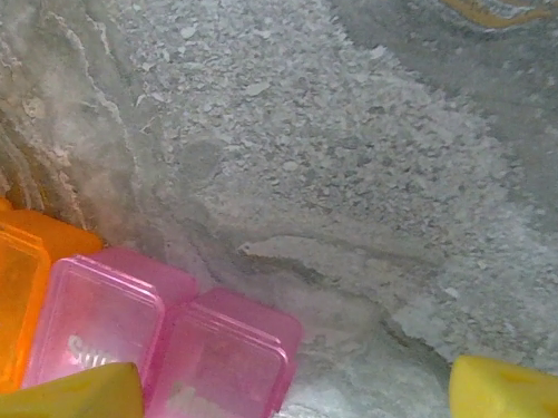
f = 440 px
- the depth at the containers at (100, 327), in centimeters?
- Somewhere near 9.6cm.
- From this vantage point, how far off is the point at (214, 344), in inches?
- About 3.6in.
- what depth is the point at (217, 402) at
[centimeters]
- Maybe 9.0cm.
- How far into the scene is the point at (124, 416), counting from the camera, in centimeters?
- That's 8.5cm.
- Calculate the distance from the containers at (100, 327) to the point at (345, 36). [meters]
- The distance is about 0.086m.
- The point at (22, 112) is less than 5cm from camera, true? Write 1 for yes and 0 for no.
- 0
